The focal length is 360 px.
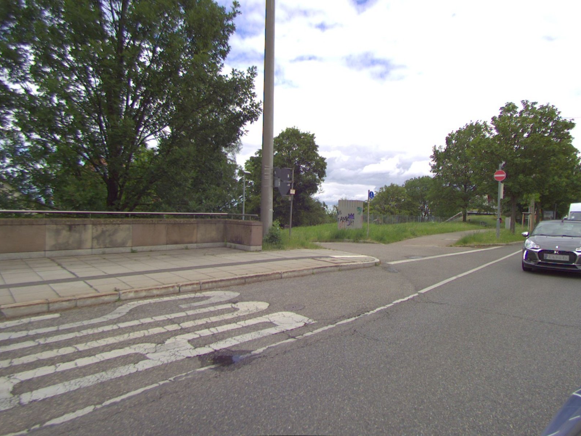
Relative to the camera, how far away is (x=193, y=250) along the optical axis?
34.7 ft

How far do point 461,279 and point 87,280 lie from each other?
25.5 ft

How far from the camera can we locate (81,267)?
7.35m

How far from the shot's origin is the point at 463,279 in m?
8.35

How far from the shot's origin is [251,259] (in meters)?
9.15

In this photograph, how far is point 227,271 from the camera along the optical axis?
294 inches

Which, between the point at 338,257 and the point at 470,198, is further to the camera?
the point at 470,198

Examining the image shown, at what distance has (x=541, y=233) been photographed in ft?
33.4

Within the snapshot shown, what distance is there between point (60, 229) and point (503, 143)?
80.3 feet

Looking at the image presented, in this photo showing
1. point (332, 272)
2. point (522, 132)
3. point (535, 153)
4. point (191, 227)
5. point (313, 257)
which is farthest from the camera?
point (522, 132)

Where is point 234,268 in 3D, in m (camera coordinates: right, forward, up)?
(-1.21, 7.79, -1.05)

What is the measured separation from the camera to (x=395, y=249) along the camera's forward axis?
48.4 feet

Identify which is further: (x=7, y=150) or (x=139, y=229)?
(x=7, y=150)

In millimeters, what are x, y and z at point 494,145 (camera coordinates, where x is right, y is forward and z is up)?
(13170, 23037, 4525)

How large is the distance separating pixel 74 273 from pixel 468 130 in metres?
48.6

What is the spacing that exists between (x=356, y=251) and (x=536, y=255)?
5546 millimetres

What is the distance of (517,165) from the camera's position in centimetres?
2309

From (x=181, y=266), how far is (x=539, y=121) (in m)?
24.3

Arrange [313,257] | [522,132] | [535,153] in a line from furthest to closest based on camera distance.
1. [522,132]
2. [535,153]
3. [313,257]

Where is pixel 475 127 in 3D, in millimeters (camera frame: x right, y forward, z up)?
(23912, 46073, 11199)

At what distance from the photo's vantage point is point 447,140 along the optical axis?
49.9m

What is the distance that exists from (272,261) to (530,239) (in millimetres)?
7207

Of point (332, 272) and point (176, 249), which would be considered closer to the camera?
point (332, 272)
